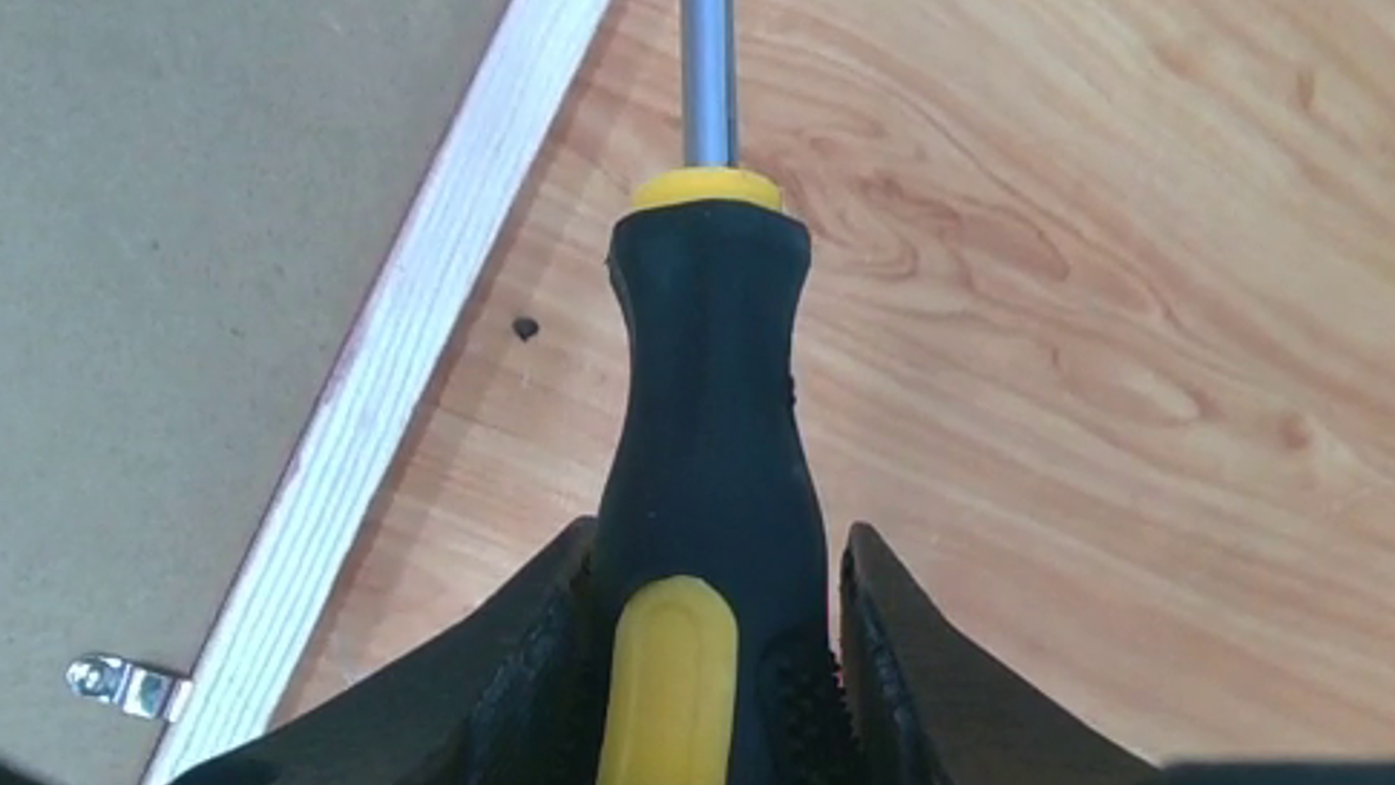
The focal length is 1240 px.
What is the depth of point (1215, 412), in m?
0.30
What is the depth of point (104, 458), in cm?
20.6
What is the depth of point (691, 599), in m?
0.11
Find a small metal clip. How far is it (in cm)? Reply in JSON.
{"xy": [110, 680], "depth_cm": 21.1}
